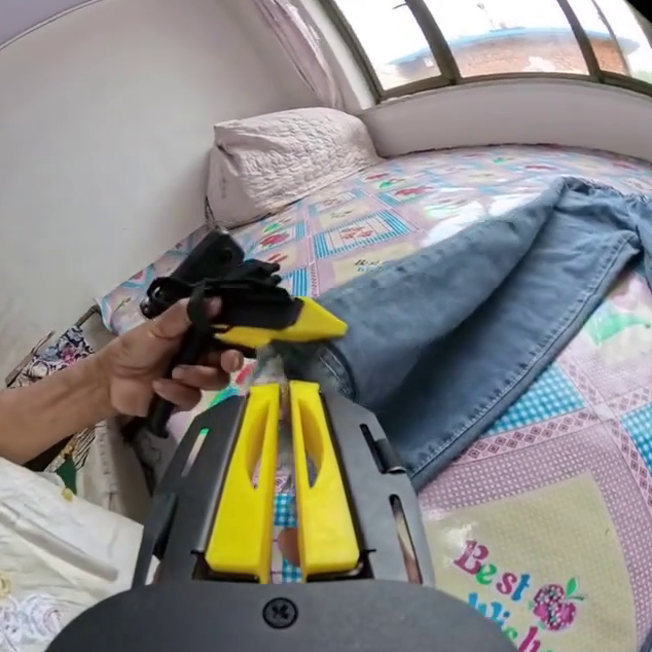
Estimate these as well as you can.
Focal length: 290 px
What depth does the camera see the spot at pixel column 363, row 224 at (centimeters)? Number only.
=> 74.2
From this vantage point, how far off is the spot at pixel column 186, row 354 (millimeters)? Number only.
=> 208
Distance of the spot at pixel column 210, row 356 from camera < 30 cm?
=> yes
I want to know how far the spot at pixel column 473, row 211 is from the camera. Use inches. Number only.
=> 23.8
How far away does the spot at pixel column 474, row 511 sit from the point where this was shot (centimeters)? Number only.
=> 16.7
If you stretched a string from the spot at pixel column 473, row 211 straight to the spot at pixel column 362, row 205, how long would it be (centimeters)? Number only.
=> 38.9
